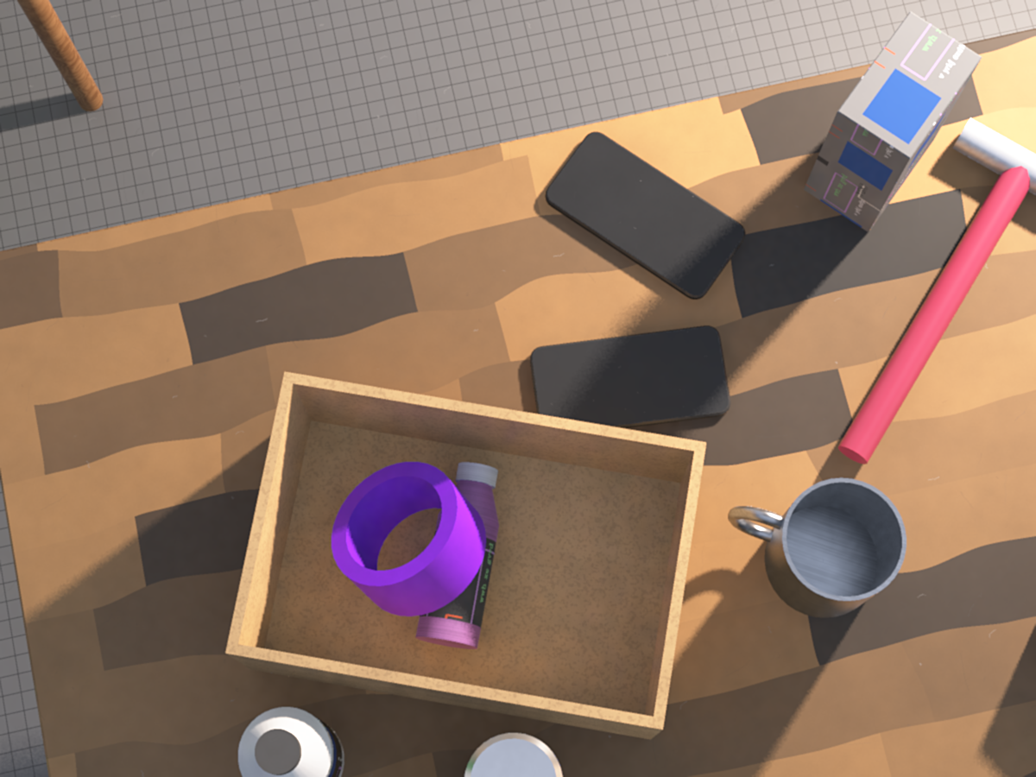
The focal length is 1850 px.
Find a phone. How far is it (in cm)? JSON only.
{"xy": [645, 215], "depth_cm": 144.4}
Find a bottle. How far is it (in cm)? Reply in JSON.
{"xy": [290, 746], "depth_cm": 122.4}
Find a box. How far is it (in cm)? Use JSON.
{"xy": [890, 120], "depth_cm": 130.0}
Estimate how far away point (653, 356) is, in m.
1.417
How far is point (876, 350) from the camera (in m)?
1.426
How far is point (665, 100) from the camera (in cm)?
212.1
